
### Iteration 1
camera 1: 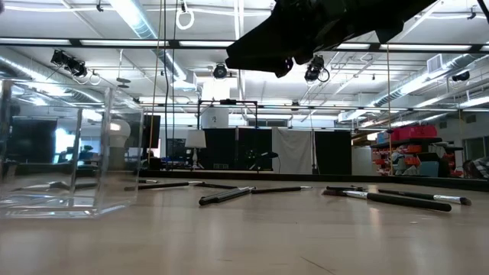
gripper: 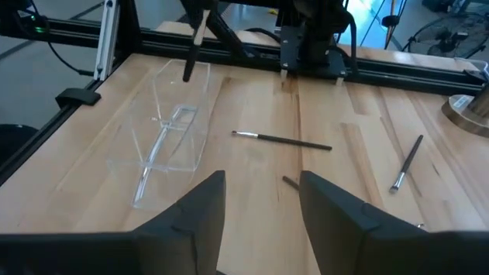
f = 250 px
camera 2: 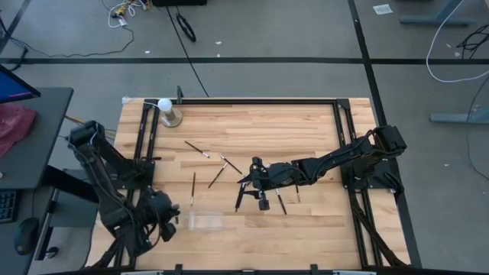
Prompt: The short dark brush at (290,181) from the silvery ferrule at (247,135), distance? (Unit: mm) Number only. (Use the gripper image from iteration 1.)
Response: 94

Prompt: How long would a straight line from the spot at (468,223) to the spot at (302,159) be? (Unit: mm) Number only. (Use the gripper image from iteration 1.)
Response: 197


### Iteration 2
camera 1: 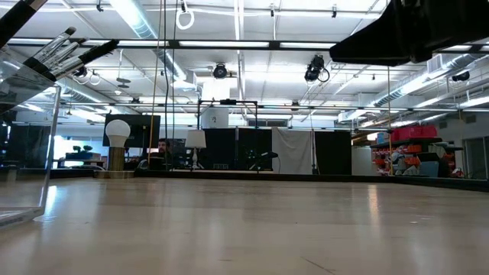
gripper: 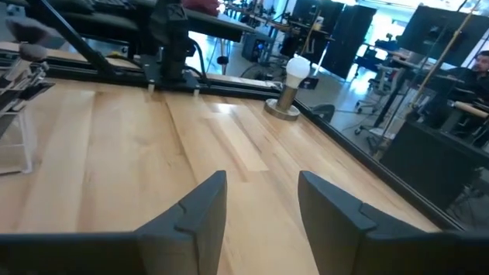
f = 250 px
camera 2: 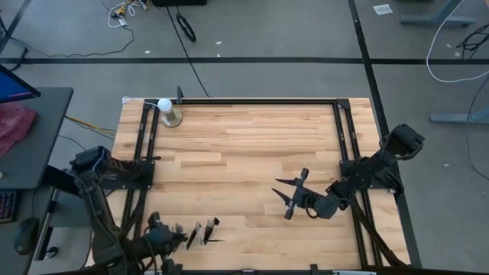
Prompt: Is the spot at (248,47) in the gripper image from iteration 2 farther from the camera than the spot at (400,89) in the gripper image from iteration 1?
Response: yes

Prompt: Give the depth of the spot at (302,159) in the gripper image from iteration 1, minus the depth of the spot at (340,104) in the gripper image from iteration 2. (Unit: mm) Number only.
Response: -3773

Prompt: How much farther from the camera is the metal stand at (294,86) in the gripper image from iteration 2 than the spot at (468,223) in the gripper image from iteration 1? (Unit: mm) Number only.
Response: 357

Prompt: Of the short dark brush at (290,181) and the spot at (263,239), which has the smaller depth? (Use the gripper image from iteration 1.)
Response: spot at (263,239)

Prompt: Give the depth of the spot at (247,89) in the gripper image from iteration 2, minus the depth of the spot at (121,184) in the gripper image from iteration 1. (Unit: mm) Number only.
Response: 458

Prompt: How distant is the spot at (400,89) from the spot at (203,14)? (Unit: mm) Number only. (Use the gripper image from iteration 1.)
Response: 411

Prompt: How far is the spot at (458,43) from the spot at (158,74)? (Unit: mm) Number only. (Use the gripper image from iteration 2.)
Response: 2723

